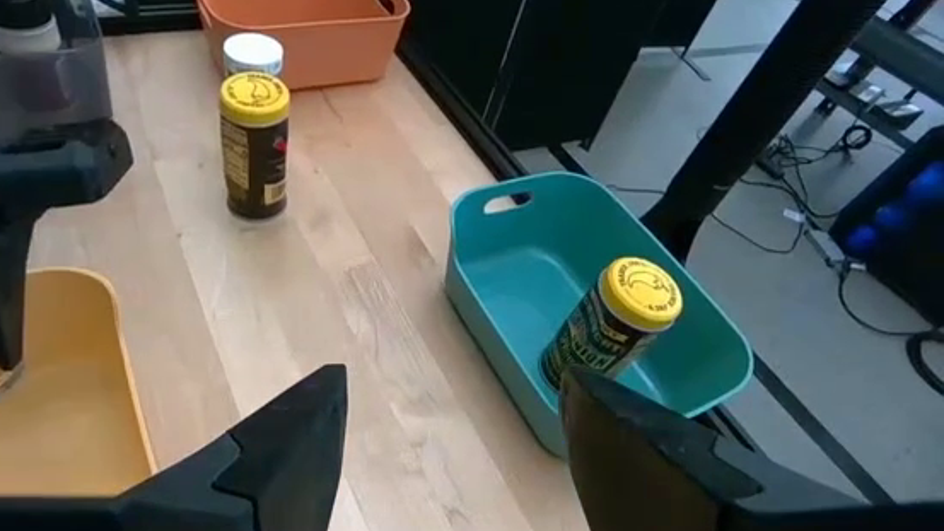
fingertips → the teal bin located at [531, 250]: 0.385 m
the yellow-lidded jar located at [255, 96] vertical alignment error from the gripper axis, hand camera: up: 0.047 m
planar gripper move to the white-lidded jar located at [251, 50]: left: 0.126 m, up: 0.079 m
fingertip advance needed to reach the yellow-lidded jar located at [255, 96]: 0.310 m
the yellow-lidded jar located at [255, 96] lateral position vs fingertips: left: 0.113 m
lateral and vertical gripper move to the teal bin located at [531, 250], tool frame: right: 0.101 m, down: 0.080 m
